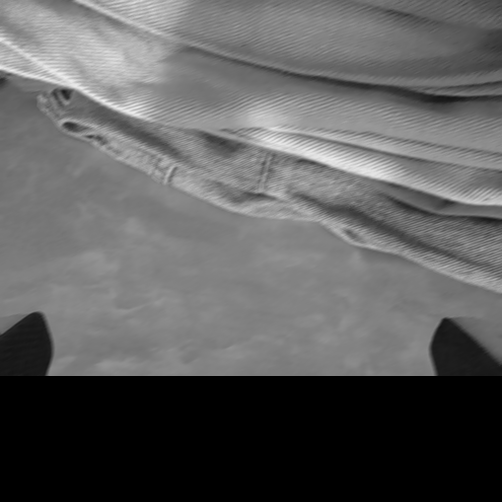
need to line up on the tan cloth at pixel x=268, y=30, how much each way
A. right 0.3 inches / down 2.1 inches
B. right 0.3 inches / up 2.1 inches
B. right 0.3 inches / up 2.1 inches
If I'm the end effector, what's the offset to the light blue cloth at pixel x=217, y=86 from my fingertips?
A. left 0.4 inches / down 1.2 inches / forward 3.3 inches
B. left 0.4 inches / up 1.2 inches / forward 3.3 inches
B. left 0.4 inches / up 1.2 inches / forward 3.3 inches
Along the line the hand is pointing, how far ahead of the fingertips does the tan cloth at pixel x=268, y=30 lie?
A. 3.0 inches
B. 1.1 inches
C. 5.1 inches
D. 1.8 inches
A. 3.0 inches
